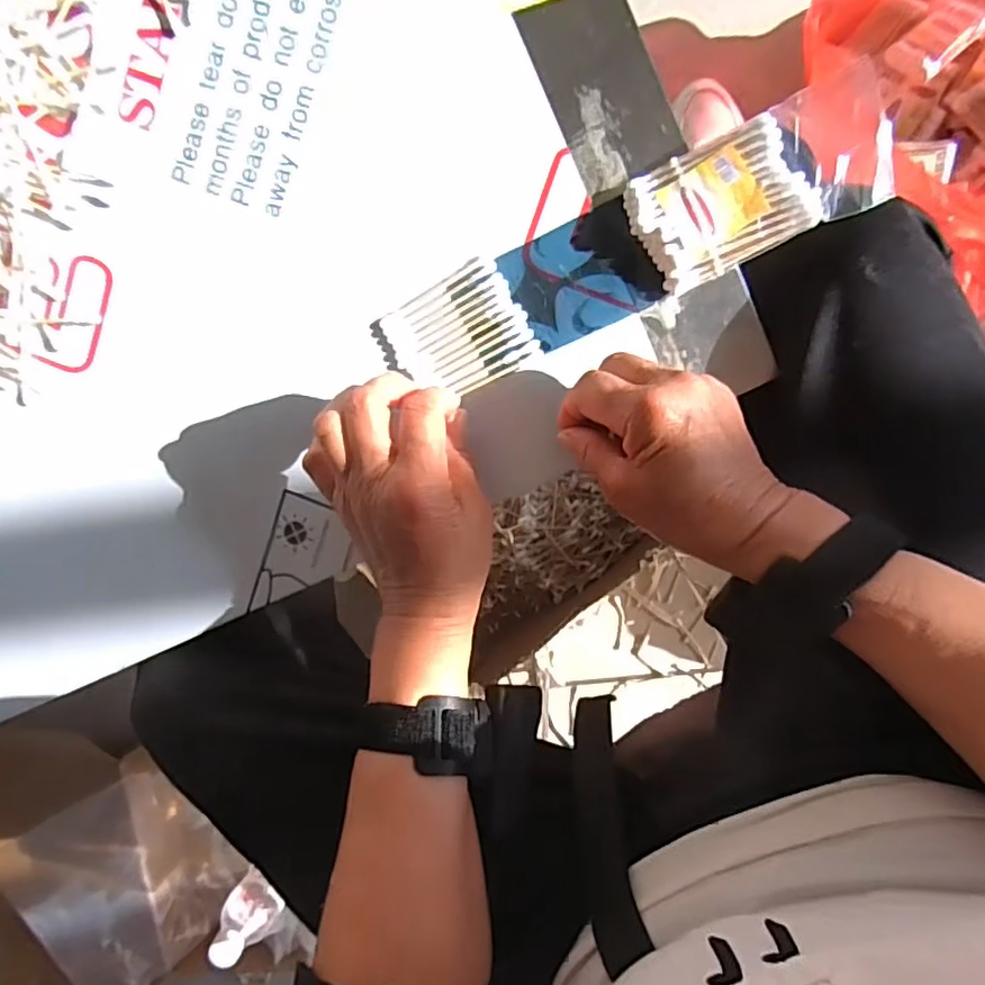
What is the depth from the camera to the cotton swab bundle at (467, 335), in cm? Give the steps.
Opposite edges: (386, 367), (511, 293)
True span across the view ≈ 8.2 cm
Apparent span = sqrt((511 - 386)^2 + (367 - 293)^2) = 145 px
Focal length ≈ 650 px
Depth = focal length * true span / apparent span = 650 * 8.2 / 145 = 36.8 cm
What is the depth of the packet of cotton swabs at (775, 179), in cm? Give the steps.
Opposite edges: (644, 249), (891, 123)
True span across the view ≈ 14.1 cm
Apparent span = sqrt((891 - 644)^2 + (249 - 123)^2) = 277 px
Depth = focal length * true span / apparent span = 650 * 14.1 / 277 = 33.1 cm
